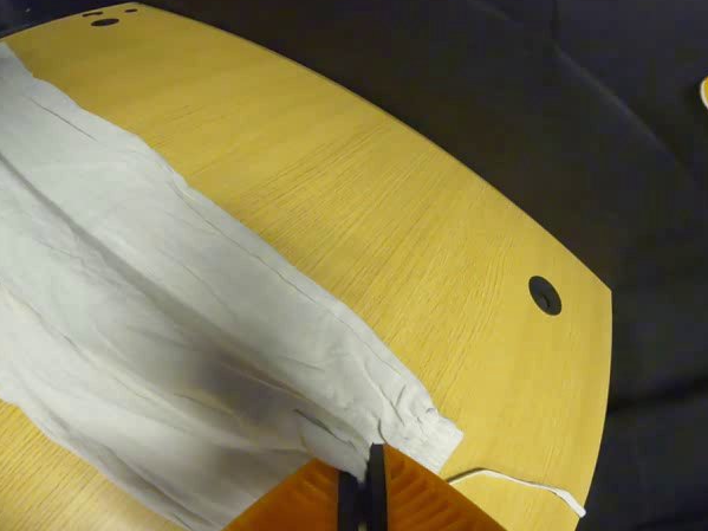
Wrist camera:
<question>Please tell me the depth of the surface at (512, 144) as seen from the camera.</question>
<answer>43.4 centimeters.</answer>
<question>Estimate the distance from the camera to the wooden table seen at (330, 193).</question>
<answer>34.9 centimeters.</answer>
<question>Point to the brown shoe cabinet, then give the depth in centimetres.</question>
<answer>Not in view.</answer>
